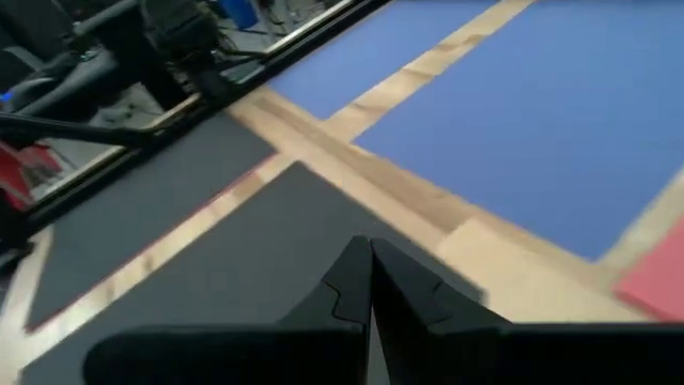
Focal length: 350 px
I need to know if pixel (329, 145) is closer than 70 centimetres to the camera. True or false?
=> true
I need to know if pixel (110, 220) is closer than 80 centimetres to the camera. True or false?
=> true
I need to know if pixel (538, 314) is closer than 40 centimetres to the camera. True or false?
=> true
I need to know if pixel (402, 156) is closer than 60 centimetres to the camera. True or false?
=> true
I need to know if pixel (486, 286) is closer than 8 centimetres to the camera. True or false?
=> false
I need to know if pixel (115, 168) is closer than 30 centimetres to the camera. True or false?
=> false
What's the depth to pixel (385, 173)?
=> roughly 29.6 centimetres
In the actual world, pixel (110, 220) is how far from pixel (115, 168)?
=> roughly 12.8 centimetres
